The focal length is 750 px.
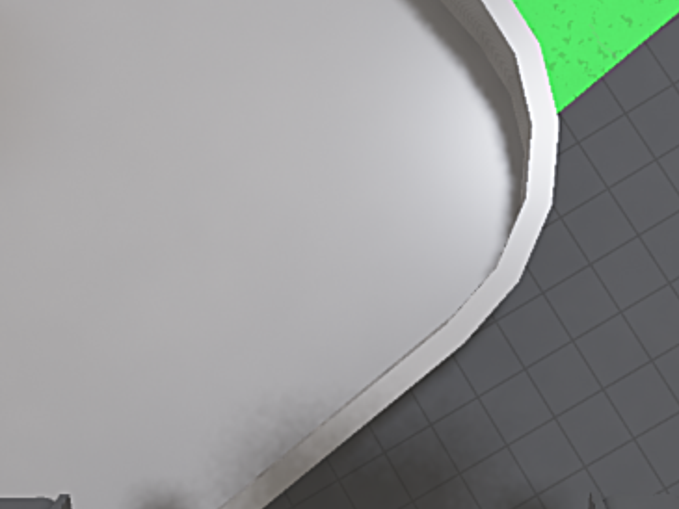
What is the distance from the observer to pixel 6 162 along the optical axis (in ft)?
0.680

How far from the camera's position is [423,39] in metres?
0.185

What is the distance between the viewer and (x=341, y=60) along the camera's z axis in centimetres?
18.9

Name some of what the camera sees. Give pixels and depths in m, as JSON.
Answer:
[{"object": "tray", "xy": [105, 205], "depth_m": 0.201}]

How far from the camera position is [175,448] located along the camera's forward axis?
7.73 inches

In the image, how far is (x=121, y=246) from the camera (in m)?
0.200
